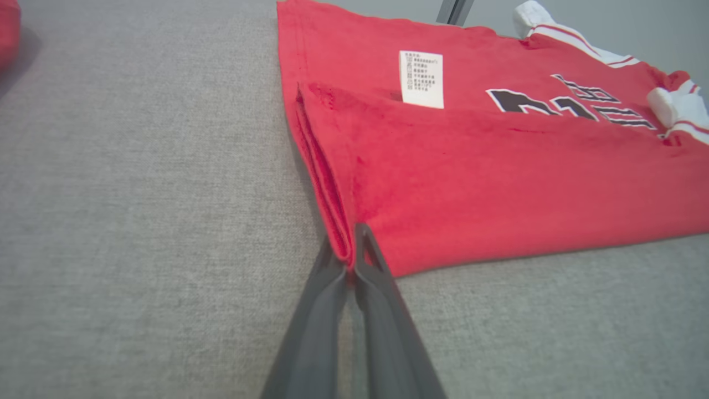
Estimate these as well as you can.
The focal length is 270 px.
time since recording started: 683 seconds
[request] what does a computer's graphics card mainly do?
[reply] renders images for the display
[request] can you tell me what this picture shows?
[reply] a gripper is holding the edge of a red piece of clothing that's partly folded over on a grey surface.
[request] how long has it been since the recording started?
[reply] it's been 683 seconds since the recording started.
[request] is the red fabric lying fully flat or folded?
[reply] partly folded over
[request] Tell me the distance between the spot at x=645, y=281 and the doubled red hem seen at x=332, y=199. Use inches.
[reply] 6.2
[request] Which is farther away in this picture, the doubled red hem seen at x=332, y=199 or the spot at x=328, y=112?
[reply] spot at x=328, y=112
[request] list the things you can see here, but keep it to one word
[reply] clothing
